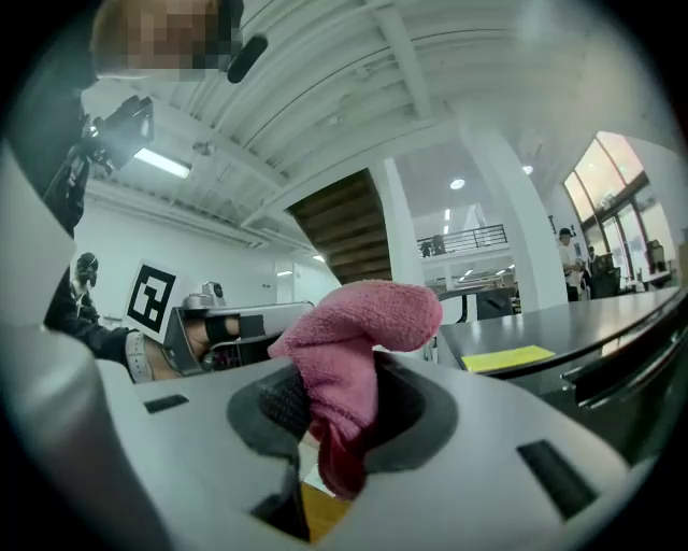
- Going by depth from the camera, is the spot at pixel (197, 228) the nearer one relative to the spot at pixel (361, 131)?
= No
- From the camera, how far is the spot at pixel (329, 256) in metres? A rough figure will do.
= 2.9
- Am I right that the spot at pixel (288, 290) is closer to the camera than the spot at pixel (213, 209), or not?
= No
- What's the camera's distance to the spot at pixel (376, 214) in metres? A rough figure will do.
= 2.1
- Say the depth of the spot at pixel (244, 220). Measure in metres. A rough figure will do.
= 2.2
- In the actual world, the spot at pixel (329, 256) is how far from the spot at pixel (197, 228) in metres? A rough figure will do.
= 2.3
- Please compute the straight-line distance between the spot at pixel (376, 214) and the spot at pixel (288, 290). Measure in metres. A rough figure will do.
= 2.4
